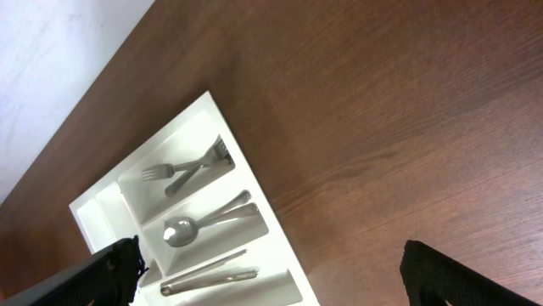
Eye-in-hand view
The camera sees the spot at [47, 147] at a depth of 673 mm.
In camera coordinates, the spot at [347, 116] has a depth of 364 mm.
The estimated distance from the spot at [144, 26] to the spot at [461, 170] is 541 mm.
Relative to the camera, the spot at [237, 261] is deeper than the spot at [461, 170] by 148 mm.
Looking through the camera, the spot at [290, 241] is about 423 mm away.
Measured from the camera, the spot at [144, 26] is 492 mm away.
